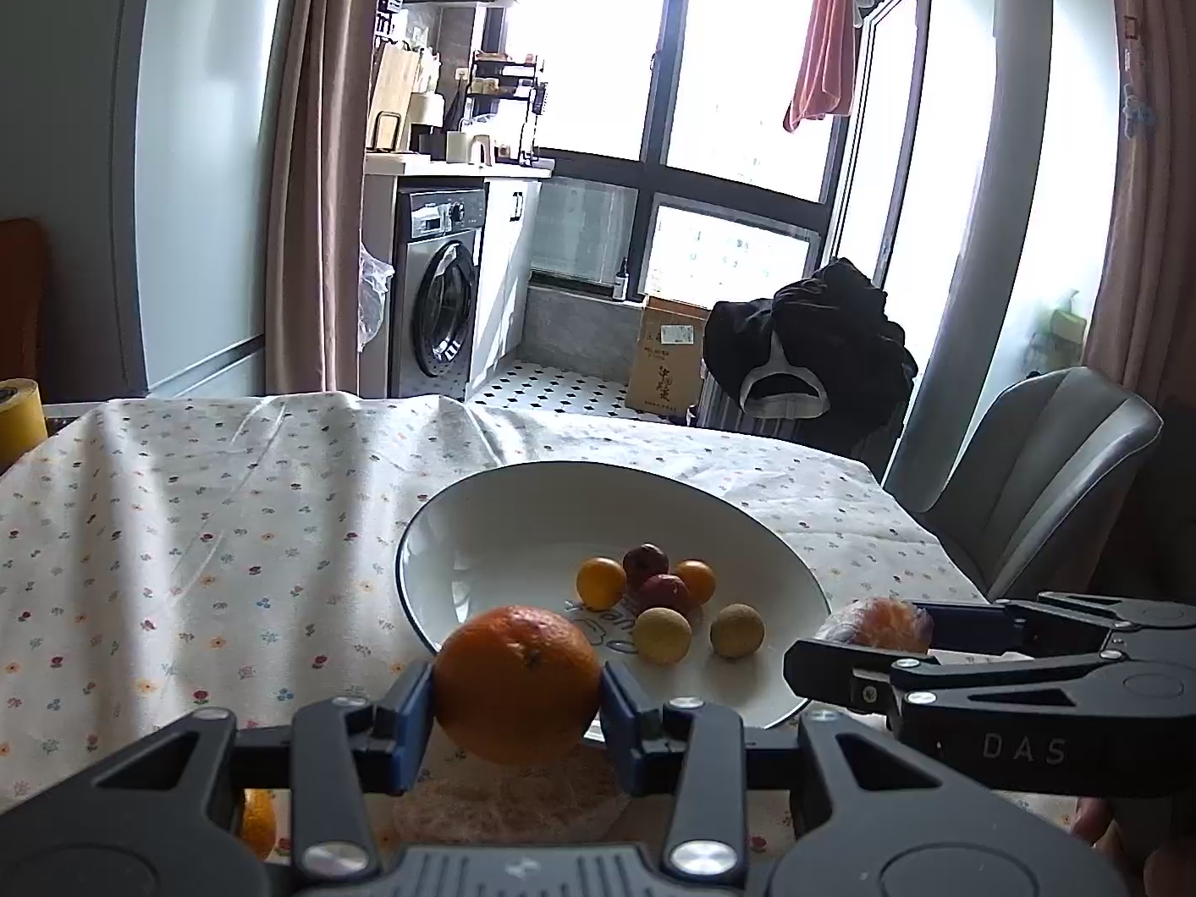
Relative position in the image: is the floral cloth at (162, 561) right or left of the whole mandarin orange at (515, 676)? Left
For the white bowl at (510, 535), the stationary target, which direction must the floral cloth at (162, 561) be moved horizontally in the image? Right
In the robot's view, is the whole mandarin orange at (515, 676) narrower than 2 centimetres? No
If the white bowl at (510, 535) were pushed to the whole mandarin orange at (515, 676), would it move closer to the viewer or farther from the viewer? Closer
